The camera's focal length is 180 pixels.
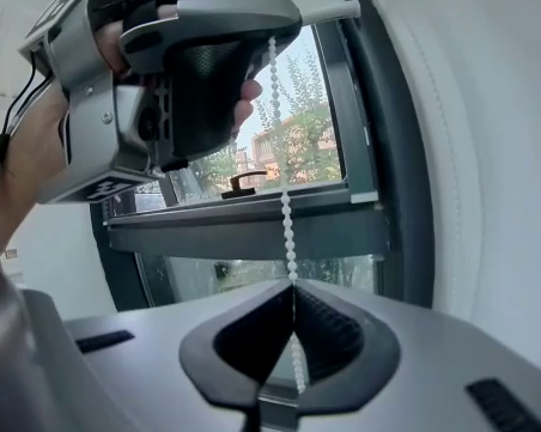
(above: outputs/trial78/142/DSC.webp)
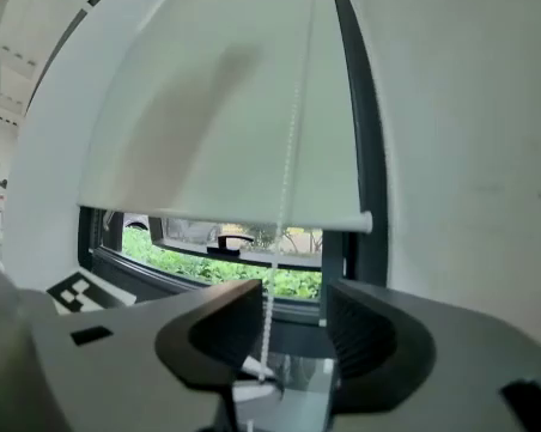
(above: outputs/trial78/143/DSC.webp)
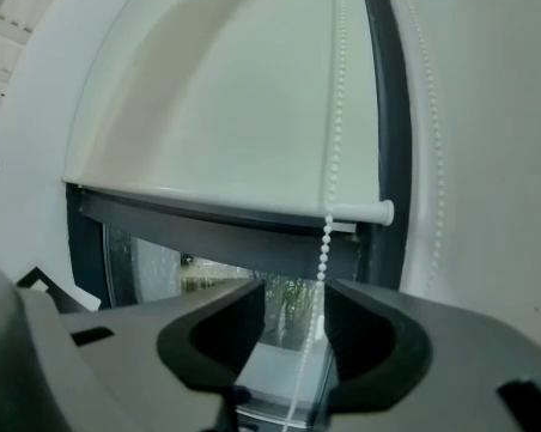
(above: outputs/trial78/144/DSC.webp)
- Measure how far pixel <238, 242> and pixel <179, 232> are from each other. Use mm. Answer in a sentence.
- In the real scene, pixel <238, 242> and pixel <179, 232> are separated by 115mm, point to point.
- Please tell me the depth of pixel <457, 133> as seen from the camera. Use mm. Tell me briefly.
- Pixel <457, 133> sits 75mm from the camera.
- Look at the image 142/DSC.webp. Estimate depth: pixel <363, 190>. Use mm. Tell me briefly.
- The scene depth at pixel <363, 190> is 195mm.
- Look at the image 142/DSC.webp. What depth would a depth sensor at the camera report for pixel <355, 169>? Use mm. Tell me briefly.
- Pixel <355, 169> sits 195mm from the camera.
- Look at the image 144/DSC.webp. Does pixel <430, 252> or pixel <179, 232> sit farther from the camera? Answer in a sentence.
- Comparing how far pixel <430, 252> and pixel <179, 232> are from the camera, the farther is pixel <179, 232>.
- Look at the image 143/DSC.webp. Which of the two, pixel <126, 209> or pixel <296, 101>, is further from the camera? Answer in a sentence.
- Ranking pixel <126, 209> and pixel <296, 101> by depth, the farther comes out as pixel <126, 209>.
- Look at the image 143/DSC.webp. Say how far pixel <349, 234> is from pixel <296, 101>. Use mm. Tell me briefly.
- Measured in 3D, the distance from pixel <349, 234> to pixel <296, 101> is 205mm.
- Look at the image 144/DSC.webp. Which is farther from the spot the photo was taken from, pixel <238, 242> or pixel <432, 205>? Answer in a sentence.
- Of pixel <238, 242> and pixel <432, 205>, the one farther from the camera is pixel <238, 242>.
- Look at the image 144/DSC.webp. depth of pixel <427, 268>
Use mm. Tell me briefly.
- The scene depth at pixel <427, 268> is 113mm.
